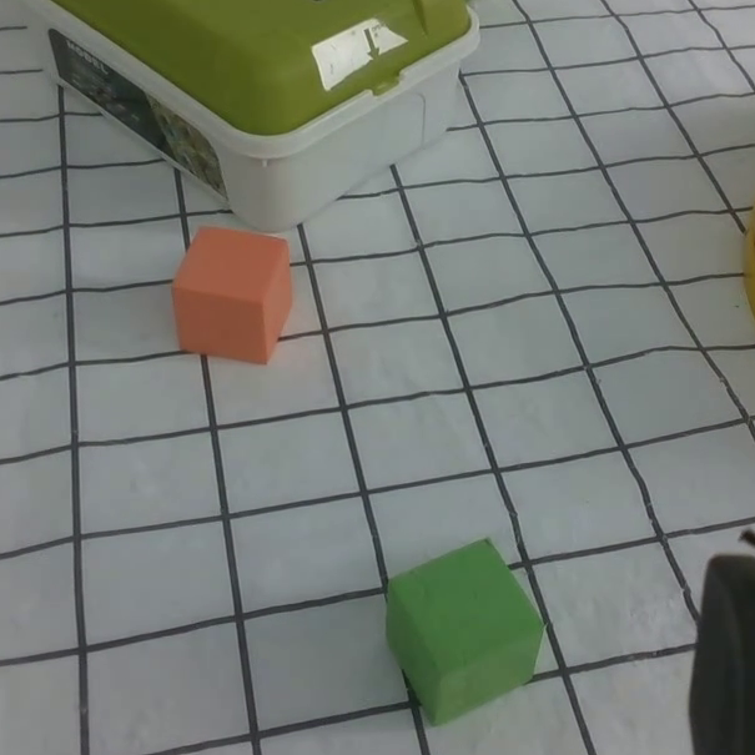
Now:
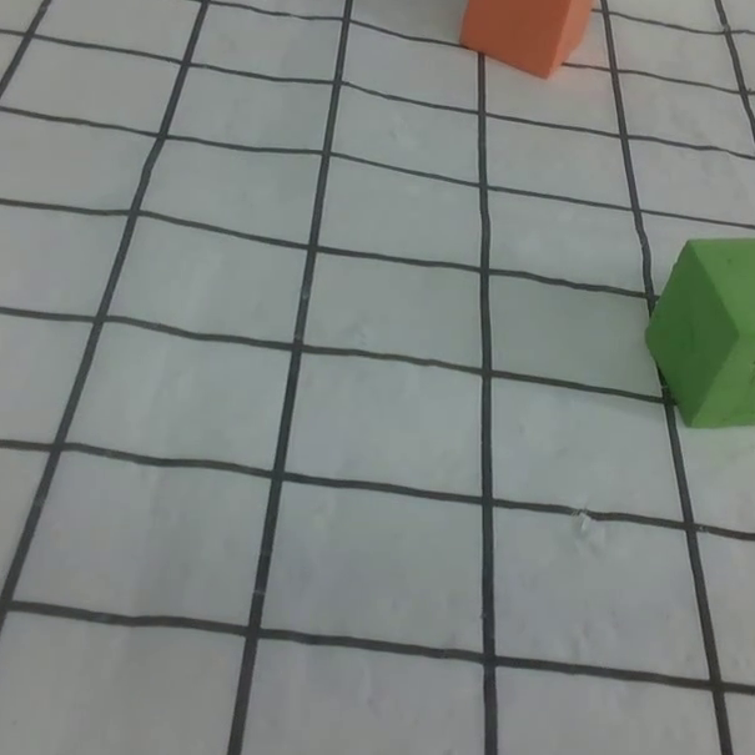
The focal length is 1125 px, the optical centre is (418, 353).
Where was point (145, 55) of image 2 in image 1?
out of view
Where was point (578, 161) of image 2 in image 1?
[306, 453]
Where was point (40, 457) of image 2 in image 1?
out of view
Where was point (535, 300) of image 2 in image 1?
[288, 632]
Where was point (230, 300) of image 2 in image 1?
[19, 740]
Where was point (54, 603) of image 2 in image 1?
out of view
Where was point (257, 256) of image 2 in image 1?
[34, 679]
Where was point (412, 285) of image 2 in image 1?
[177, 659]
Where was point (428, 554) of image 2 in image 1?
out of view
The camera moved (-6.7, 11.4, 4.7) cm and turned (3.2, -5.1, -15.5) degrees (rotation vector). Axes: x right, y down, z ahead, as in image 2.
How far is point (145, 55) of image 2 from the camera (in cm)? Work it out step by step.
In image 1: out of view, so can't triangulate
Estimated depth: about 35.6 cm
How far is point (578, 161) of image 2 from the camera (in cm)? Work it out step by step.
In image 1: (306, 453)
Lens distortion: small
With the camera's turn undone = (306, 453) rotated by (-3.2, 5.1, 15.5) degrees = (374, 495)
Shift in y = 495 - 161 = 334 px
Pixels from centre = 495 - 353 = 142 px
Depth = (focal length * move down - pixels from centre * move ahead) / shift = (1125 * 11.4 - 142 * 4.7) / 334 = (12825 - 667.4) / 334 = 12157.6 / 334 = 36.4 cm
